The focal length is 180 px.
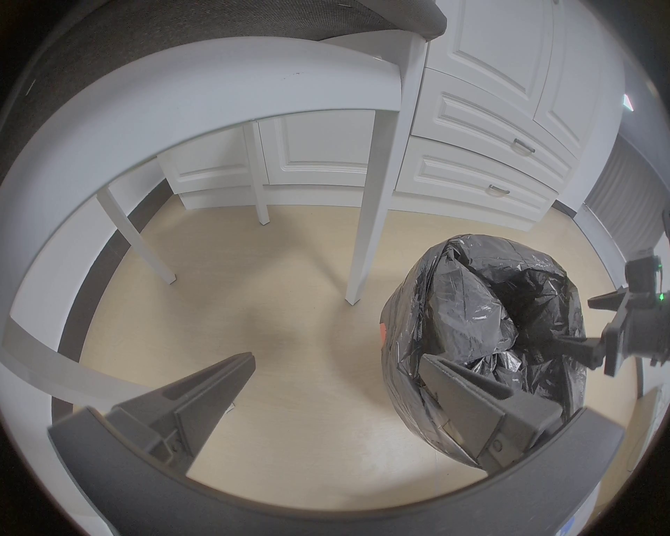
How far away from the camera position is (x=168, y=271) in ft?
1.238

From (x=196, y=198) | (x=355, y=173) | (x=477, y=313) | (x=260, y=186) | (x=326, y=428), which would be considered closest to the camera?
(x=477, y=313)

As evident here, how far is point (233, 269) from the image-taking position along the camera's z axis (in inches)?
17.07

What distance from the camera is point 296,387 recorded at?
0.939ft

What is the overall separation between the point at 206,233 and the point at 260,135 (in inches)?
13.58

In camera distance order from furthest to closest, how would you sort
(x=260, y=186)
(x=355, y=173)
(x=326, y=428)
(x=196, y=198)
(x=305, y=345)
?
(x=196, y=198)
(x=355, y=173)
(x=260, y=186)
(x=305, y=345)
(x=326, y=428)

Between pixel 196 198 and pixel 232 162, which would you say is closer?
pixel 232 162

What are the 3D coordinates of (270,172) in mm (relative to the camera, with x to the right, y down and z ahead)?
(-195, -292, 490)

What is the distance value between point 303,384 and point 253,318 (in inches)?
6.70

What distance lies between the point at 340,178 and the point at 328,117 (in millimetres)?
181

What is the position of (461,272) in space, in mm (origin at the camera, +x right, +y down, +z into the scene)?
(112, 3, 139)

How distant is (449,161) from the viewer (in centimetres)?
44.0

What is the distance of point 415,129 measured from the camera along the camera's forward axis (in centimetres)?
38.0

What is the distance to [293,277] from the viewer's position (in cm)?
42.8

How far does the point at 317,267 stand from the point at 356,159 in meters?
0.324

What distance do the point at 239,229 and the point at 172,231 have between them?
29.1 cm

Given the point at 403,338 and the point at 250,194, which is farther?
the point at 250,194

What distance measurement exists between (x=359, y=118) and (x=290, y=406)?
0.644 meters

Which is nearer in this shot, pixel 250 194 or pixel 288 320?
pixel 288 320

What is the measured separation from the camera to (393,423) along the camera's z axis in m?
0.250

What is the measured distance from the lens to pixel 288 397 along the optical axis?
274mm

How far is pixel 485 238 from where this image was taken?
0.537ft

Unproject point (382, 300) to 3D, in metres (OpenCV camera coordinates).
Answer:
(0.109, 0.073, 0.403)
